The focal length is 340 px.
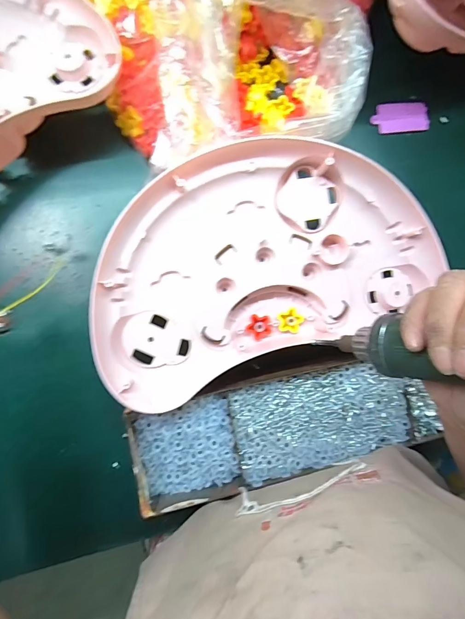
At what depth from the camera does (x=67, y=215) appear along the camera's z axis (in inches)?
14.31

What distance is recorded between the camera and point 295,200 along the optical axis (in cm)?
35.3

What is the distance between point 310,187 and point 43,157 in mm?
284

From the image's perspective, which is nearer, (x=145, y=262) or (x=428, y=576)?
(x=428, y=576)

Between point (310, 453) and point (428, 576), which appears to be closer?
point (428, 576)

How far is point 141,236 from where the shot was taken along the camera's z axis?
0.324 m

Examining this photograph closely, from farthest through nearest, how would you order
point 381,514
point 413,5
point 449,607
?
point 413,5, point 381,514, point 449,607

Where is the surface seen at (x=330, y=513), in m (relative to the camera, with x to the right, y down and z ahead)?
(0.062, 0.129, 0.217)

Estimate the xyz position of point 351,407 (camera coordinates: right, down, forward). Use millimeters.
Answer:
(123, 102, 358)

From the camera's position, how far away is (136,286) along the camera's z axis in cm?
33.5

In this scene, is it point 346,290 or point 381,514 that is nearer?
point 381,514

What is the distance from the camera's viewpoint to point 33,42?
33.9 centimetres

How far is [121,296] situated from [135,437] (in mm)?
141

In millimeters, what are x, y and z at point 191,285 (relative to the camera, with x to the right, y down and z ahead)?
(-41, -24, 342)

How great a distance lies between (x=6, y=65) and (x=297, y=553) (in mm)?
474

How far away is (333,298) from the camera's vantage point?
35.5 cm

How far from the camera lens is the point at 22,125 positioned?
0.317 meters

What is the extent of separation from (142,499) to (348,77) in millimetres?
454

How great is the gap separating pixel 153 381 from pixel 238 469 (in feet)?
0.399

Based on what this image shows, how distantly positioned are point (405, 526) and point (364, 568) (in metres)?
0.035

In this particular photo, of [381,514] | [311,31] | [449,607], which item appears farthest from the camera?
[311,31]

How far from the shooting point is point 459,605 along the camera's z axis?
161mm

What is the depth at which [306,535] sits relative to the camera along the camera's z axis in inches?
8.19
